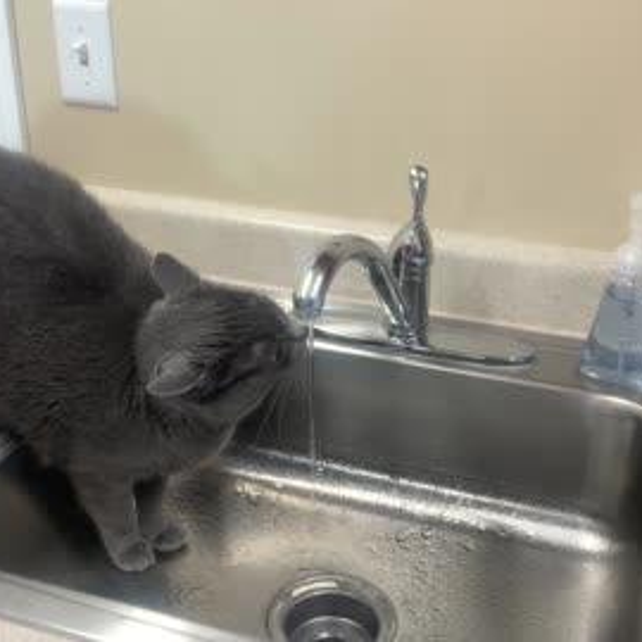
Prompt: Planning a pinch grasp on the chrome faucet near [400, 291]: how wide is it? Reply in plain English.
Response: Side to side, the width of the chrome faucet near [400, 291] is about 21 centimeters.

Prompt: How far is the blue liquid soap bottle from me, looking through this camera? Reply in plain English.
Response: From the lens, the blue liquid soap bottle is about 129 centimeters away.

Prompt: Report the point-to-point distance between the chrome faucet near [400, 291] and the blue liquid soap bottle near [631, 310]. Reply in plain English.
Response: The vector from the chrome faucet near [400, 291] to the blue liquid soap bottle near [631, 310] has a length of 20 centimeters.

